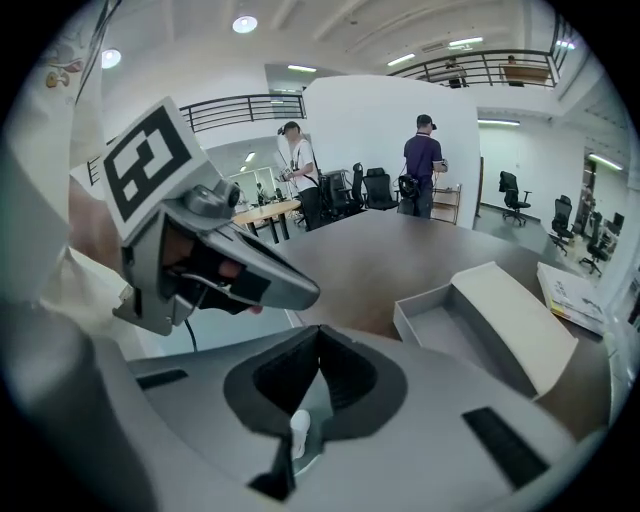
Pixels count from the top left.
Depth of the spot at pixel x=359, y=294 from the viewer (centimeters)? A rough figure will do. Answer: about 35 centimetres
Checking: how far is the spot at pixel x=448, y=202 from the spot at pixel x=369, y=200 (centimeters)? A rough figure will do. Answer: about 133 centimetres
the camera and the spot at pixel x=369, y=200 more than 510 centimetres apart? True or false? Answer: false
I'm trying to figure out how much farther back the spot at pixel x=327, y=189 is than the spot at pixel x=385, y=138. Any idea (centimeters)? A rough figure will do. Answer: about 76 centimetres
Give me the depth of the spot at pixel x=326, y=216. (Unit: centimeters) A rough figure will do. Answer: about 331 centimetres
Tell me the distance between the spot at pixel x=385, y=138 and the spot at pixel x=238, y=155. (Unit: centimeters) A rough figure will do. Answer: about 358 centimetres
I need to know which of the spot at pixel x=448, y=202 and the spot at pixel x=238, y=155 is farther from the camera. Answer: the spot at pixel x=238, y=155
So how far is the spot at pixel x=327, y=189 from the spot at pixel x=326, y=216 (centimeters)? A rough figure will do. Answer: about 61 centimetres
